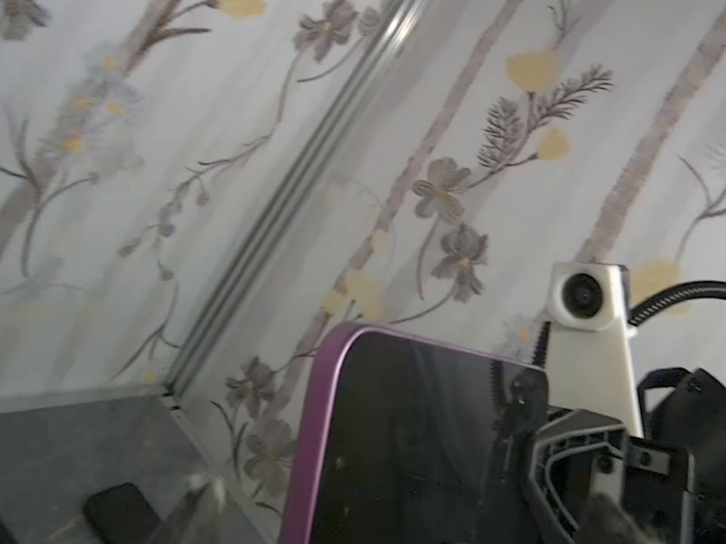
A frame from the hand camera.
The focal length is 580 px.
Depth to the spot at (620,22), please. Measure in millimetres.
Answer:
The depth of the spot at (620,22) is 779mm.
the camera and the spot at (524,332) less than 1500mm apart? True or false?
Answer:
True
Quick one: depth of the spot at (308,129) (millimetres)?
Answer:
The z-distance from the camera to the spot at (308,129) is 965mm.
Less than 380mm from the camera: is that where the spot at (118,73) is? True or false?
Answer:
False
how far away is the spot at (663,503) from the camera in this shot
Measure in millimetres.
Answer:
The camera sees the spot at (663,503) at a depth of 267mm.
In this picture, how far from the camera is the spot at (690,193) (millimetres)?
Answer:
The spot at (690,193) appears at a camera distance of 730mm.
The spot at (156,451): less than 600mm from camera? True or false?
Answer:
False
